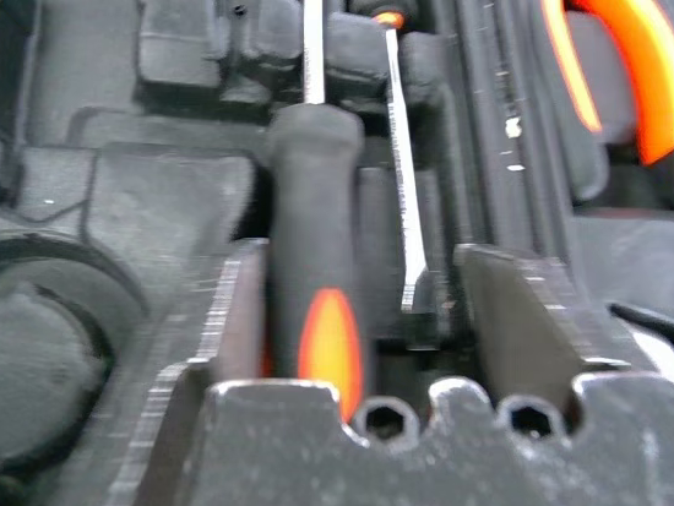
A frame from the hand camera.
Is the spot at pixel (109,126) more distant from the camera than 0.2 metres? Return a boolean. False
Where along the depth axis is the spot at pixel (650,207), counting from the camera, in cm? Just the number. 13.4
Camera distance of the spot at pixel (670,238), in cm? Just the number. 12.1
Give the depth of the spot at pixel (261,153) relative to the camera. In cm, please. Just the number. 12.7
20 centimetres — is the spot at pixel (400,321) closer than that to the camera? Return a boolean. True
